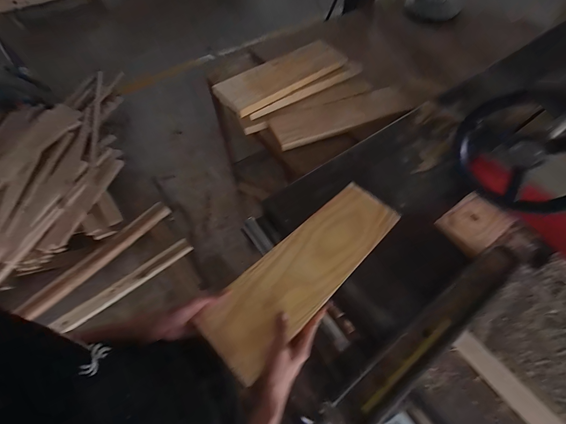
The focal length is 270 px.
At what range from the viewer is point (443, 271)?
0.57 meters

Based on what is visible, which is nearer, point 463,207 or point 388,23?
point 463,207

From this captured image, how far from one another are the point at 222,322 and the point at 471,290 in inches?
19.97

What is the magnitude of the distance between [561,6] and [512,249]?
125.4cm

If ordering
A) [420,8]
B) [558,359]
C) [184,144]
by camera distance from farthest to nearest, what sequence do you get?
[184,144]
[420,8]
[558,359]

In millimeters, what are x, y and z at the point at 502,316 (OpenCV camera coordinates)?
(462, 220, 568)

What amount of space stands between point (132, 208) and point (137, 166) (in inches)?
11.47

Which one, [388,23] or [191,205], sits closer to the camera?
[388,23]

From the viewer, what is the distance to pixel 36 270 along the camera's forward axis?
1279mm

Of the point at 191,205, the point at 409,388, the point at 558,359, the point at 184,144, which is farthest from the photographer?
the point at 184,144

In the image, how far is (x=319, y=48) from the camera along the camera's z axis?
0.96 metres

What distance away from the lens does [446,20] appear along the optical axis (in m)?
1.27

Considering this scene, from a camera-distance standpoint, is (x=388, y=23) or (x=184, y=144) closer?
(x=388, y=23)

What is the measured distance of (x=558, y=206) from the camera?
48.5cm

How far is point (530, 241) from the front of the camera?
2.090 feet

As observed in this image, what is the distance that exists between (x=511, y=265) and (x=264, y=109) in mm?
782

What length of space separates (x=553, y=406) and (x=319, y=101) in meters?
0.94

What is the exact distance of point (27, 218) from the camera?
1325 millimetres

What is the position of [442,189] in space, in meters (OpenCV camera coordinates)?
(0.430, -0.060, 0.729)

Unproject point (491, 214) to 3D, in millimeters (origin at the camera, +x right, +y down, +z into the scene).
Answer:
(508, 6, 658)

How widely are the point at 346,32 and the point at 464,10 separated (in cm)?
52.7

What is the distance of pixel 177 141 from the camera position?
1.97 metres

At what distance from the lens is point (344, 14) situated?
1.41m
